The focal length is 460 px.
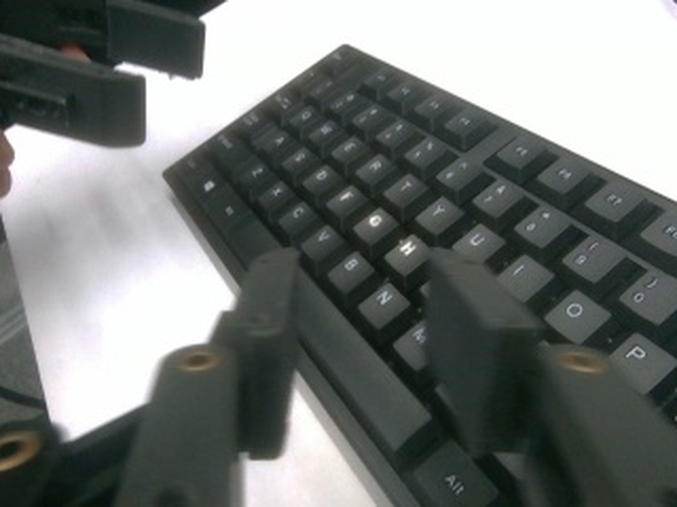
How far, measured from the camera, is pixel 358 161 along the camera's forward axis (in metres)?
0.200

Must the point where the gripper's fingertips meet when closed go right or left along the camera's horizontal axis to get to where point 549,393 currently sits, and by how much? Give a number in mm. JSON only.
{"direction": "right", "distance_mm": 25}

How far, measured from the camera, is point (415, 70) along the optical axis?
26.3 cm

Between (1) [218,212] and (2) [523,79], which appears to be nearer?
(1) [218,212]

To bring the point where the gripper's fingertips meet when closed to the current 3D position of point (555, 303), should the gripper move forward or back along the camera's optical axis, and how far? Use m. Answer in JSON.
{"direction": "forward", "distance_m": 0.027}

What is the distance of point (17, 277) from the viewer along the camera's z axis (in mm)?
245

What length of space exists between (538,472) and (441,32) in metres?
0.271

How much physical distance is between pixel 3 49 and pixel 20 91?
1.2 centimetres

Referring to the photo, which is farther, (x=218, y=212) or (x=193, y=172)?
(x=193, y=172)

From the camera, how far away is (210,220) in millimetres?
210

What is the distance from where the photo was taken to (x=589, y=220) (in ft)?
0.506

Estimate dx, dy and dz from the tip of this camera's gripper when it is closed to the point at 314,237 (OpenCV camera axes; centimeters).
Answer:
(-1.4, -1.3, 6.7)

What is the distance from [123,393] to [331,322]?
0.095 meters

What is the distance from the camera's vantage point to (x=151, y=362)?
7.49 inches

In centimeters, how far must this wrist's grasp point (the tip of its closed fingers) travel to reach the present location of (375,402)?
4.6

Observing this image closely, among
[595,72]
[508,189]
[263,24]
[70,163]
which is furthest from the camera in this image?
[263,24]

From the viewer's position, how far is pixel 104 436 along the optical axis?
0.059 meters

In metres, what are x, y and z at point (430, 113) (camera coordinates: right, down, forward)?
(0.040, -0.061, 0.202)

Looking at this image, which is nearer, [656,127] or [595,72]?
[656,127]

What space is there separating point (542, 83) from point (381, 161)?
0.331 feet

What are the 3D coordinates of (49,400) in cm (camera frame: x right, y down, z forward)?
(-12.4, 6.3, 19.1)

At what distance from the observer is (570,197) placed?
0.522 ft

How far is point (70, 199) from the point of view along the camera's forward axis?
0.905ft

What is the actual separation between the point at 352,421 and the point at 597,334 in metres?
0.074

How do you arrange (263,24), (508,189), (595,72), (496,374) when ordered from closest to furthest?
(496,374) → (508,189) → (595,72) → (263,24)

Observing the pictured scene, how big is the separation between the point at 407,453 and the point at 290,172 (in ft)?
0.419

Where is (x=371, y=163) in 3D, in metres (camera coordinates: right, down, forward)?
(0.014, -0.038, 0.194)
